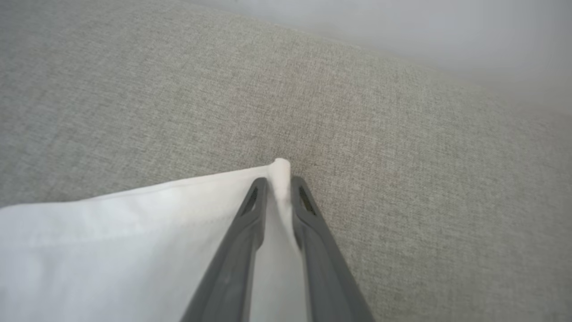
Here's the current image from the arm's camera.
Operator: depth of the surface at (x=522, y=63)
Robot: approx. 23.2 centimeters
Operator: Is distance camera to the surface at (x=424, y=34) smaller than 14 centimeters? Return a boolean.
Robot: false
Operator: Can you measure the surface at (x=424, y=34) to the surface at (x=368, y=16)?
Robot: approx. 6.6 centimeters
Operator: Tell me the distance from the viewpoint to the surface at (x=368, y=16).
Robot: approx. 24.0 centimeters
Operator: Give me the depth of the surface at (x=431, y=27).
Robot: approx. 23.3 centimeters
Operator: Compute the norm of the vector from the surface at (x=522, y=63) to the surface at (x=431, y=27).
Robot: approx. 11.4 centimeters
